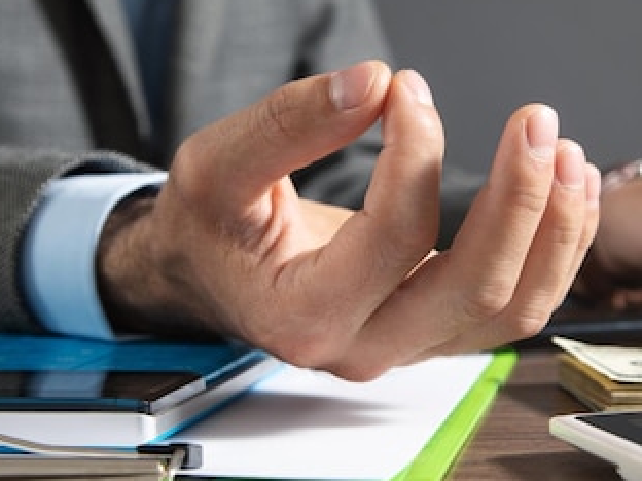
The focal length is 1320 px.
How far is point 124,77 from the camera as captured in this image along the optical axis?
3.86 ft

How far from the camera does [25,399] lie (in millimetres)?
476

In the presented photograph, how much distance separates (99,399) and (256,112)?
0.12 meters

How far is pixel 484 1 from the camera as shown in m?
1.78

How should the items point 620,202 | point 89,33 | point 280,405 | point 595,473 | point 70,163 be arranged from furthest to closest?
point 89,33, point 620,202, point 70,163, point 280,405, point 595,473

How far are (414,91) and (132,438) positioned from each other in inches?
6.2

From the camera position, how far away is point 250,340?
564 mm

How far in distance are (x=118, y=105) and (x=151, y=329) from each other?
53 centimetres

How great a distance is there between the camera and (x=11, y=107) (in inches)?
47.1

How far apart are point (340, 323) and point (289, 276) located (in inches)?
1.1

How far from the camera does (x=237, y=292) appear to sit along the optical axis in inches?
21.6

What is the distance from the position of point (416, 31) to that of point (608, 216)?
2.84 feet

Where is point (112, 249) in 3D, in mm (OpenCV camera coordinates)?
(-111, 5, 707)

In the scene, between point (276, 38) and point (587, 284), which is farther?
point (276, 38)

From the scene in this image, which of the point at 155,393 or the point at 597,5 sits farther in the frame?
the point at 597,5

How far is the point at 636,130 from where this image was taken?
1.76m

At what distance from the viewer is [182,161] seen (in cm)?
54

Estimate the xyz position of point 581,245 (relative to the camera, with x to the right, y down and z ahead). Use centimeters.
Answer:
(10, 0, 52)

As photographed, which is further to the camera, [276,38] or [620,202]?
[276,38]

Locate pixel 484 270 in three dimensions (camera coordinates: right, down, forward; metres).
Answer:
(0.06, 0.01, 0.49)

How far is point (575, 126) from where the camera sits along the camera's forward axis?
177 centimetres

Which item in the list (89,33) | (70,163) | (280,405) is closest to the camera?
(280,405)

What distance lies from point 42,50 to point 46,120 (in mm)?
63
